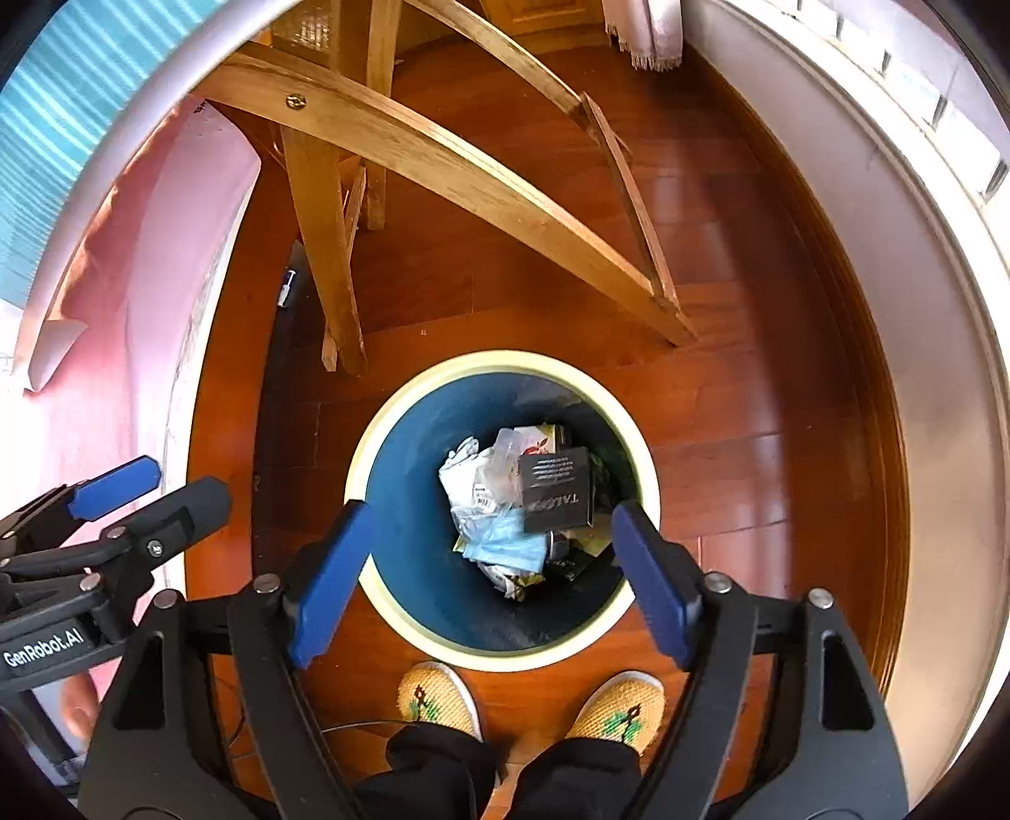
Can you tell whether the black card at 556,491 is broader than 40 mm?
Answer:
Yes.
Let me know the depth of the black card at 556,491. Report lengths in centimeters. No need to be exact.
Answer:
38 cm.
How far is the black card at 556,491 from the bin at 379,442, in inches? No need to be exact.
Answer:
7 in.
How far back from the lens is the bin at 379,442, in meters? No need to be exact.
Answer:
0.30 m.
